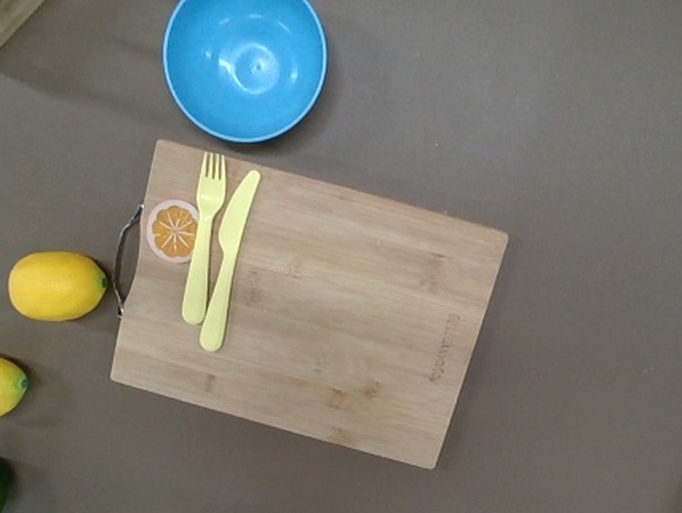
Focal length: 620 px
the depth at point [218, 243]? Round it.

About 57 cm.

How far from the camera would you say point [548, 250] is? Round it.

About 57 cm.

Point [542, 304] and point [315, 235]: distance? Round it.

About 22 cm.

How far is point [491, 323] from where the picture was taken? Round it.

About 58 cm.

